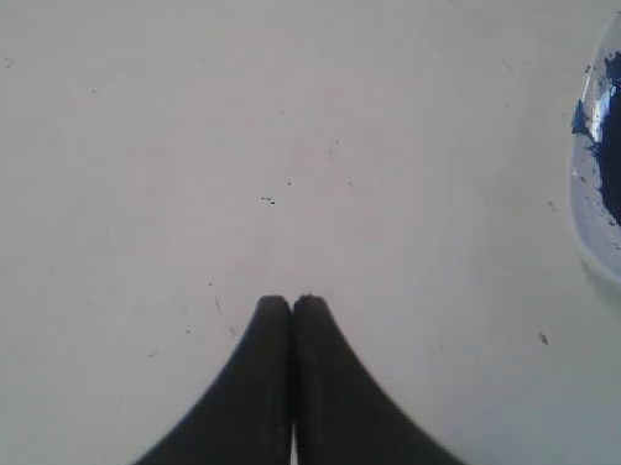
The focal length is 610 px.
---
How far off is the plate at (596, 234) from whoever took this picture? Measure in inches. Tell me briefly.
11.3 in from the camera.
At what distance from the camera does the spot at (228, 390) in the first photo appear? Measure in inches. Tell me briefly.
Looks like 3.3 in.
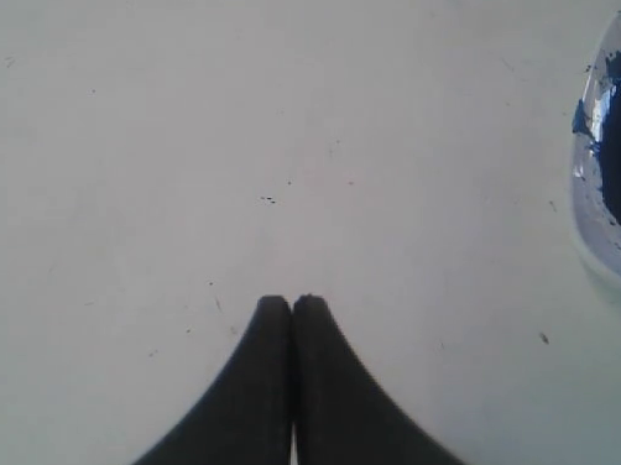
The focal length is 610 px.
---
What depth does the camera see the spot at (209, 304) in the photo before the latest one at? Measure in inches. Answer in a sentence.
Its depth is about 11.3 in.
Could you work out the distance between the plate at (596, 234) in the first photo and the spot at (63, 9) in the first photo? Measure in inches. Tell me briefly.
Somewhere around 17.1 in.
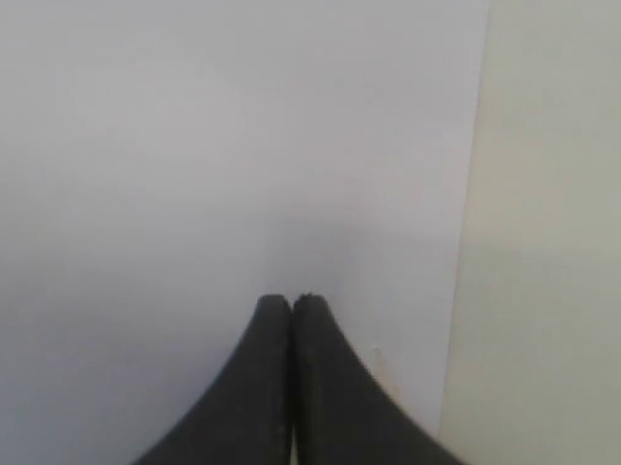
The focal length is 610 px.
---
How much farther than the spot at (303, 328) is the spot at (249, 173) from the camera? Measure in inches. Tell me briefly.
Around 1.7 in deeper.
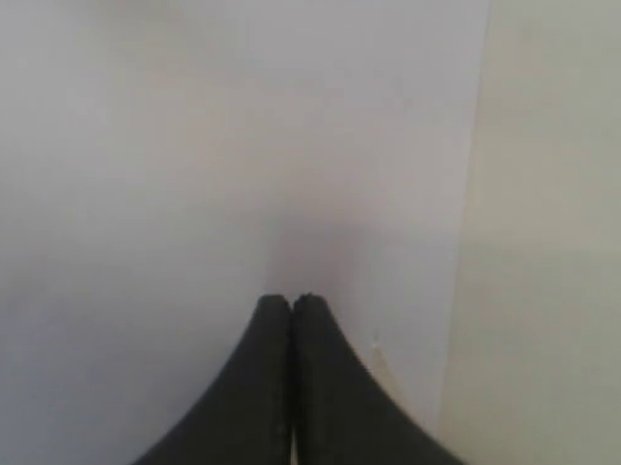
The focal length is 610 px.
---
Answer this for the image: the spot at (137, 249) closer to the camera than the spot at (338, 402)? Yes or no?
No.
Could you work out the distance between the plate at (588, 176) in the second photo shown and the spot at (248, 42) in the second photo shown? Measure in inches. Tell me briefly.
Somewhere around 9.8 in.
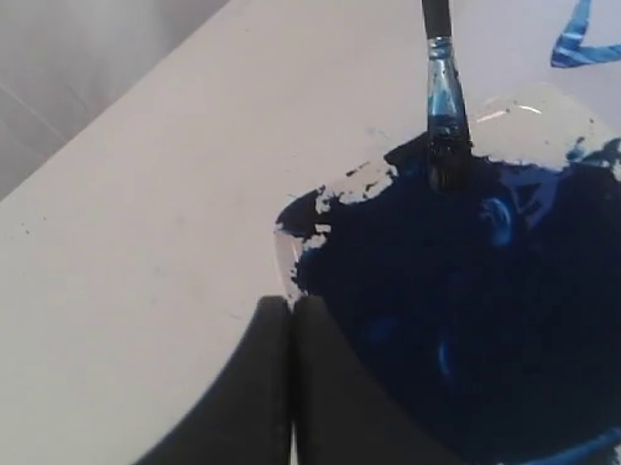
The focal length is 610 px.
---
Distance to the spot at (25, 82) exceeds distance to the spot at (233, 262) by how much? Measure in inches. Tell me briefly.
Roughly 8.2 in farther from the camera.
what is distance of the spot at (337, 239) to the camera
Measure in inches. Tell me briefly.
Roughly 17.7 in.
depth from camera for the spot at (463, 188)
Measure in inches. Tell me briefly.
Around 17.1 in.
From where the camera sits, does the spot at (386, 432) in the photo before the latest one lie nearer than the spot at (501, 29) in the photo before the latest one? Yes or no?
Yes.
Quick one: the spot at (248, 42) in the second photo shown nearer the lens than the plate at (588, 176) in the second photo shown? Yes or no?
No.
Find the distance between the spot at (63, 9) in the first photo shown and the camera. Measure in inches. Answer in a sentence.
The camera is 19.3 in from the spot at (63, 9) in the first photo shown.
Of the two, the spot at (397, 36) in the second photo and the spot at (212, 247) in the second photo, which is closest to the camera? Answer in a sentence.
The spot at (212, 247) in the second photo is the nearer one.
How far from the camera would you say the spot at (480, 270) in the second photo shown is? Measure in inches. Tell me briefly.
11.4 in or so.
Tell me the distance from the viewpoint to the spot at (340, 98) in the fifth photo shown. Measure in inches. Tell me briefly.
Around 21.7 in.
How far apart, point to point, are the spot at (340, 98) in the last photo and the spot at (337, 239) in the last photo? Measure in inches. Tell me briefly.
Roughly 6.5 in.
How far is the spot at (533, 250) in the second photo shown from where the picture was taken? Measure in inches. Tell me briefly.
Approximately 11.7 in.
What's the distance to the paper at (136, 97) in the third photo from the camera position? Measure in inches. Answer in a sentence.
That's 5.7 in.
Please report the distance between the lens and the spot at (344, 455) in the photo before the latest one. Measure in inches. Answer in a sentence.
The spot at (344, 455) in the photo before the latest one sits about 2.8 in away.
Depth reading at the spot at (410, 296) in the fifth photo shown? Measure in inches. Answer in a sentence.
The depth is 15.9 in.
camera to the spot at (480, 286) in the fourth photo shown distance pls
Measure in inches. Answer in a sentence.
That's 5.8 in.
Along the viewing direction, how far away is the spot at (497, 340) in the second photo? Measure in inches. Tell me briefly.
10.5 in or so.
